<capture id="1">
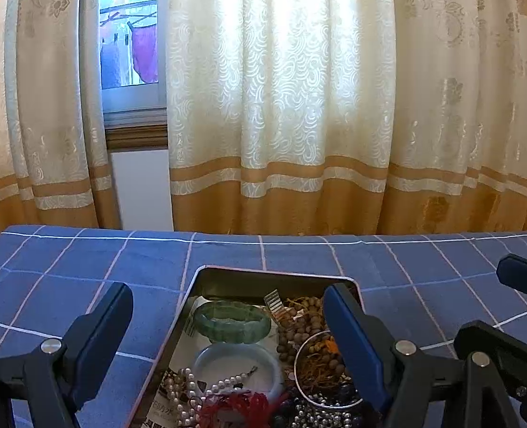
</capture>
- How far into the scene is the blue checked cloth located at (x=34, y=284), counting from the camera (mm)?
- approximately 256 mm
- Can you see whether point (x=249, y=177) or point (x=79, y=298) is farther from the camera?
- point (x=249, y=177)
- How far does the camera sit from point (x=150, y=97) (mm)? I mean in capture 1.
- approximately 724 mm
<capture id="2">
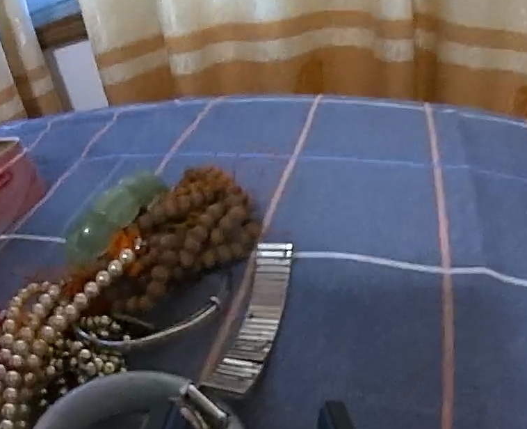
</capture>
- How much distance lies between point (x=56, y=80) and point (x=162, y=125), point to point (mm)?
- approximately 697 mm
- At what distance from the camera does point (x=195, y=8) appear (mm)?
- approximately 621 mm
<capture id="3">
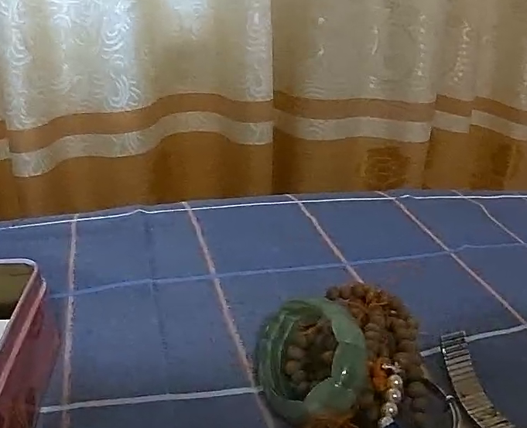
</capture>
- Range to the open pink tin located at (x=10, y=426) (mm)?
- approximately 151 mm
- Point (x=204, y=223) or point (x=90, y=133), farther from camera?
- point (x=90, y=133)
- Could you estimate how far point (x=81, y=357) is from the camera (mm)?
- approximately 221 mm
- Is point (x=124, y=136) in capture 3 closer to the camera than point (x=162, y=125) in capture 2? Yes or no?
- no
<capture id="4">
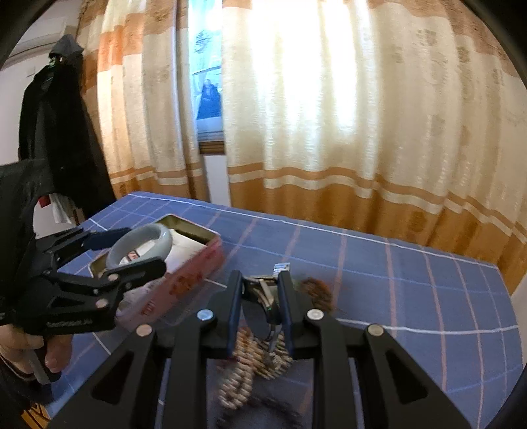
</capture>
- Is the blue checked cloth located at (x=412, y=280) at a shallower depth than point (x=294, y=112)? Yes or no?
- yes
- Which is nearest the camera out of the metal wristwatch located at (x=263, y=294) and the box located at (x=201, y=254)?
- the metal wristwatch
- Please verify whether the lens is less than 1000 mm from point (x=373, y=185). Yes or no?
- yes
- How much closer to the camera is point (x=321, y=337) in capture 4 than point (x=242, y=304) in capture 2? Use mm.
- 112 mm
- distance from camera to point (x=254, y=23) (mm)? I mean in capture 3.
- approximately 642 mm
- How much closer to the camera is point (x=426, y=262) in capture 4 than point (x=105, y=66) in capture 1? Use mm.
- 433 mm
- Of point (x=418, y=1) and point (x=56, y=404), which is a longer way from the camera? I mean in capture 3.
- point (x=418, y=1)
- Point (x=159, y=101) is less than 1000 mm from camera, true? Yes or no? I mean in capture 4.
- yes
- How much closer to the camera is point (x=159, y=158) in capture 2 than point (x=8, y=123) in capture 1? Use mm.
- 193 mm
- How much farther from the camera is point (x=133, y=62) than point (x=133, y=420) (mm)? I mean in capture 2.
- approximately 600 mm
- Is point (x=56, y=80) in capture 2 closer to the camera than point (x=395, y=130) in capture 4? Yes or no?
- no
